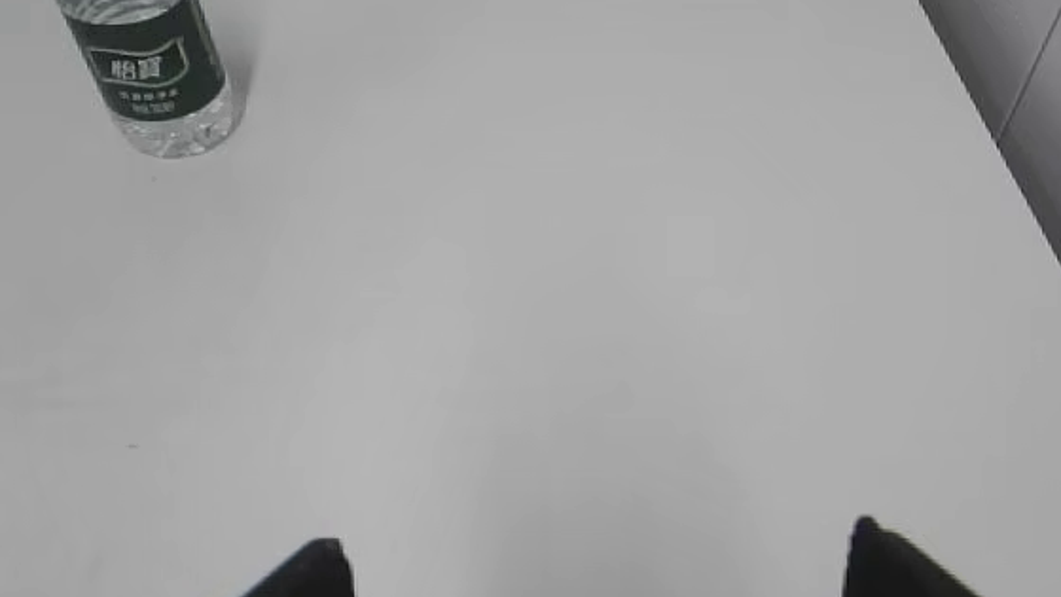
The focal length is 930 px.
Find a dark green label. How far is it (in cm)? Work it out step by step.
Location: (144, 65)
Opposite edges: (94, 77), (210, 34)
Size in pixels = sqrt((210 - 94)^2 + (77 - 34)^2) = 124 px
Physical size ≈ 5.6 cm
Depth = focal length * physical size / size in pixels = 930 * 5.6 / 124 = 42.0 cm
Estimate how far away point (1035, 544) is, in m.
0.38
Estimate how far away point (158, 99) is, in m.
0.45
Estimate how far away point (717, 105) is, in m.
0.53
